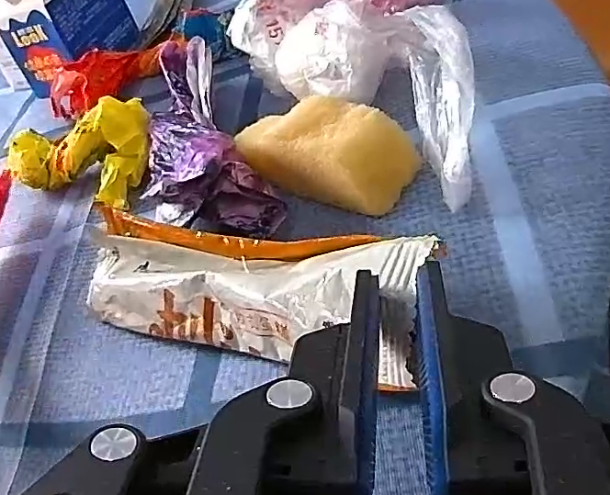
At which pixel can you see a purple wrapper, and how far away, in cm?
(204, 164), 19.5 cm

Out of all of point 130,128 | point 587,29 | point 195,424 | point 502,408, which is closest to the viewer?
point 502,408

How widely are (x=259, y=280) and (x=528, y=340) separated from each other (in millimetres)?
78

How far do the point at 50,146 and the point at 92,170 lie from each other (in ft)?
0.089

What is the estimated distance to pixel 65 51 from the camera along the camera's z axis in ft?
1.147

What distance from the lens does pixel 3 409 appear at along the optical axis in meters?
0.207

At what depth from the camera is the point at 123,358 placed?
0.204m

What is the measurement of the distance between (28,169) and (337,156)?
19.1 cm

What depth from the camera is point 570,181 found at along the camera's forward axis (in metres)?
0.174

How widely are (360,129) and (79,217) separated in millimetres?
161

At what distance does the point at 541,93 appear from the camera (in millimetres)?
203

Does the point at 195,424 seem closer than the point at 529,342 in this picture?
No

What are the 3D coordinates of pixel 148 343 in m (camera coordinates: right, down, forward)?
(-0.058, 0.037, 0.204)

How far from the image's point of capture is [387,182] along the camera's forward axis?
0.192 meters

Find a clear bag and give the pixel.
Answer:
(341, 45)

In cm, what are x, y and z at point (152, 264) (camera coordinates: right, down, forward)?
(-5.4, 0.7, 19.8)

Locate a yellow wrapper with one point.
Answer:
(84, 149)

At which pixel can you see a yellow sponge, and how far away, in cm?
(331, 154), 18.9 cm

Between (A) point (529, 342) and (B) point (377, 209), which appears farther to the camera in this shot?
(B) point (377, 209)

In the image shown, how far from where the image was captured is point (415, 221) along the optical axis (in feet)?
0.614

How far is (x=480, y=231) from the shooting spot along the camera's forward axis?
17.4 cm
